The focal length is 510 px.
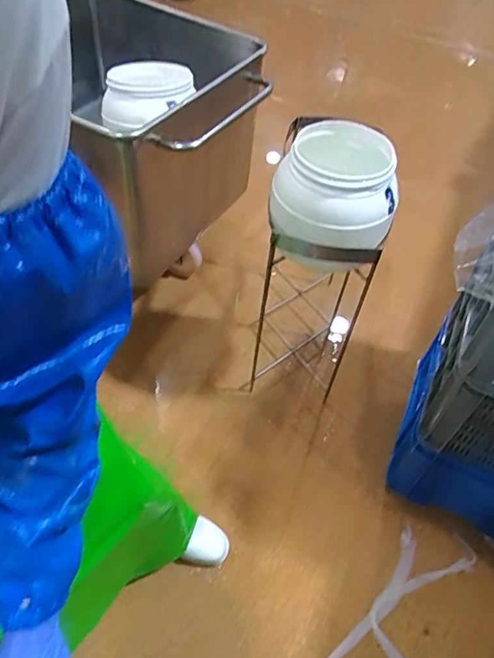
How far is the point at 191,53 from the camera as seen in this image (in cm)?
144.3

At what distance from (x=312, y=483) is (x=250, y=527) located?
0.684 ft

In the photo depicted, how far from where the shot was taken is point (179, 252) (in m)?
1.760

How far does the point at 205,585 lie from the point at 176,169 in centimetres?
104.9

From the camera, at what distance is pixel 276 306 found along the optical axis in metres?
1.752

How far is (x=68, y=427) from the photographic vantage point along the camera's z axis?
15.02 inches

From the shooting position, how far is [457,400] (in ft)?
3.320

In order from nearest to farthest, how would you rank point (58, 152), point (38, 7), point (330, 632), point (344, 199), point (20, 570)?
1. point (38, 7)
2. point (58, 152)
3. point (20, 570)
4. point (344, 199)
5. point (330, 632)

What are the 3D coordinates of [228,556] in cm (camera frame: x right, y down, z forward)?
(-4.2, 53.3, 117.8)

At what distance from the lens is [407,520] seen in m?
1.277

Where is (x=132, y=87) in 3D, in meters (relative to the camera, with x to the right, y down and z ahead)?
(-0.312, -0.655, 1.381)

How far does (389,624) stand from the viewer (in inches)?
44.02

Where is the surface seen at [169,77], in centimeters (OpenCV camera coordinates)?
(-21.6, -70.1, 142.1)

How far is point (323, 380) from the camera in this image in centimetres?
152.0

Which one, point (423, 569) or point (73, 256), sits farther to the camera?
point (423, 569)

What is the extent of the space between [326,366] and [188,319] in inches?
18.20

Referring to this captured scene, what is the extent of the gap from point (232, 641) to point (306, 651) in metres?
0.161

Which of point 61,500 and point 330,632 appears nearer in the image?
point 61,500

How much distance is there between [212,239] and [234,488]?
1.015 meters

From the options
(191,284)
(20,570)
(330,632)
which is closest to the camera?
(20,570)

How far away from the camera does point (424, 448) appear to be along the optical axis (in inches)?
45.64

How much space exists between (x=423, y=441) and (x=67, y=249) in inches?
40.91
